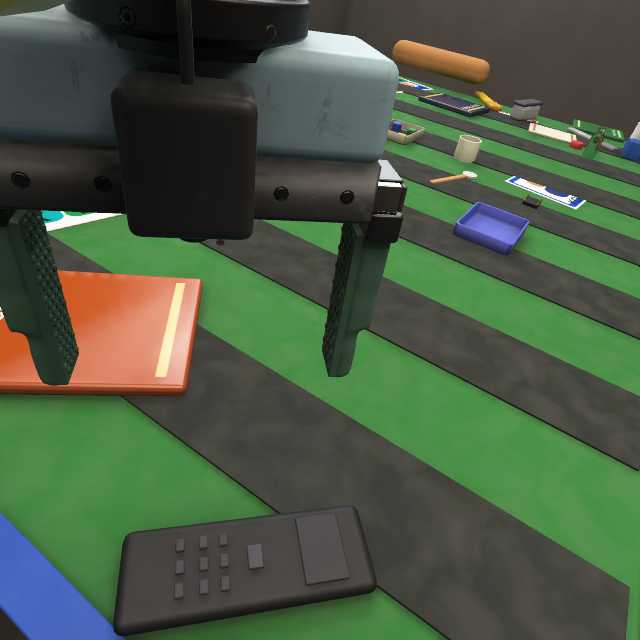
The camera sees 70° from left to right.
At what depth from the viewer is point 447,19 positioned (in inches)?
112.76

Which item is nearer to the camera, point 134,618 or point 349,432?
point 134,618

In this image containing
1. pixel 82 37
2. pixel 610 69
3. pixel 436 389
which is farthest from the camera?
pixel 610 69

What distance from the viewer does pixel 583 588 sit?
0.379m

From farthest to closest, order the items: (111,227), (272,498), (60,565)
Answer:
(111,227) > (272,498) > (60,565)

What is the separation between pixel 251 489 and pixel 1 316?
0.345m

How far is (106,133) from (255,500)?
0.349m

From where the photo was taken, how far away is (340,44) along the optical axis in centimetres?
13.3

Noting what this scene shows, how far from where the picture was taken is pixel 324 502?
404 millimetres

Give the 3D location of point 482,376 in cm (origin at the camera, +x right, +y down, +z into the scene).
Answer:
(20.0, 7.0, 56.3)

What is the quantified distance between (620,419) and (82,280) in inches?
26.58

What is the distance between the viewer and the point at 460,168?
117.0cm

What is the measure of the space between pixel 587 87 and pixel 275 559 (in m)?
3.173

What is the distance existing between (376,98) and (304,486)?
35.9cm

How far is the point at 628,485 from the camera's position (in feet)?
1.551

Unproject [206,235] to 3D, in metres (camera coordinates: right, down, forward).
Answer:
(-0.030, -0.022, 0.120)

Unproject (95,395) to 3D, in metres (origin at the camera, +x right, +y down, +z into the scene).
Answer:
(-0.225, 0.076, 0.458)

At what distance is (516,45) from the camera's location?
8.964ft

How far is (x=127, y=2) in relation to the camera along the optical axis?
0.099m

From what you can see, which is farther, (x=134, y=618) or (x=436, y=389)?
(x=436, y=389)

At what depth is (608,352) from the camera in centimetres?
64.8

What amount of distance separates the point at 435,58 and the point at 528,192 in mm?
1084

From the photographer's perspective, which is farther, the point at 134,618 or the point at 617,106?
the point at 617,106
